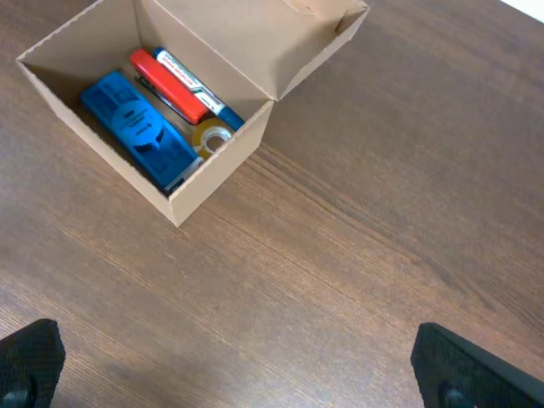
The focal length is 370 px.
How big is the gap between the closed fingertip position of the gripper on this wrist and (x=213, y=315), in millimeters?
294

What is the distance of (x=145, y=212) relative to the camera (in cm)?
38.7

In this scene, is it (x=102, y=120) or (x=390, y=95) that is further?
(x=390, y=95)

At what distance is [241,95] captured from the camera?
1.188 ft

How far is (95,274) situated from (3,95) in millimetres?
236

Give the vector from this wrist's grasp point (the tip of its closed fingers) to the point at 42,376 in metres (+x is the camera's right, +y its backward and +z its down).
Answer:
(-0.045, 0.013, 0.006)

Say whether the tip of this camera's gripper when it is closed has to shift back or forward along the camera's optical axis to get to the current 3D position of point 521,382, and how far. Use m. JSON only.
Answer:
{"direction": "back", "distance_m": 0.027}

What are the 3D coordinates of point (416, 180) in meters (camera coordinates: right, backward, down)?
(0.172, -0.456, -0.028)

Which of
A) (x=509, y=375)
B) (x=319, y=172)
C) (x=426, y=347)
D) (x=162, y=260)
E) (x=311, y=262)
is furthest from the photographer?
(x=319, y=172)

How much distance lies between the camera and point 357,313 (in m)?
0.40

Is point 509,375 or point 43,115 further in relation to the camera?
point 43,115

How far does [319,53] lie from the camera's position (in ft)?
1.20

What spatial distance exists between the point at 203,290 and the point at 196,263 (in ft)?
0.10

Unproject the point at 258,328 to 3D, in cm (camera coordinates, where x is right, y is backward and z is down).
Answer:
(-1.4, -37.8, 12.7)

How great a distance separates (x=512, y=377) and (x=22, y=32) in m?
0.55

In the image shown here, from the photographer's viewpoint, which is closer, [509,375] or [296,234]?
[509,375]

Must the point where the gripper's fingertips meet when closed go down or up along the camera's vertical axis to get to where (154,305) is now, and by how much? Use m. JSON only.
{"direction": "down", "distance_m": 0.069}

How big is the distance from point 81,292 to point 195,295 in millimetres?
115

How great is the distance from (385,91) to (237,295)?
317 millimetres

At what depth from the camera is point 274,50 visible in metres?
0.36

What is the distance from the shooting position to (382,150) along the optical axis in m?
0.46

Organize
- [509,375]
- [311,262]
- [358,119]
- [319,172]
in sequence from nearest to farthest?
1. [509,375]
2. [311,262]
3. [319,172]
4. [358,119]

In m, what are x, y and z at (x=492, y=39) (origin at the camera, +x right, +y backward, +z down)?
(0.306, -0.537, -0.230)

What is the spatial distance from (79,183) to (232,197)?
0.17 metres

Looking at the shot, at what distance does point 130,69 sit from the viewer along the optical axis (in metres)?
0.43

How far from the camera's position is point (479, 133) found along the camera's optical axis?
19.33 inches

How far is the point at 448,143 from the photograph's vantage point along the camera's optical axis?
1.570ft
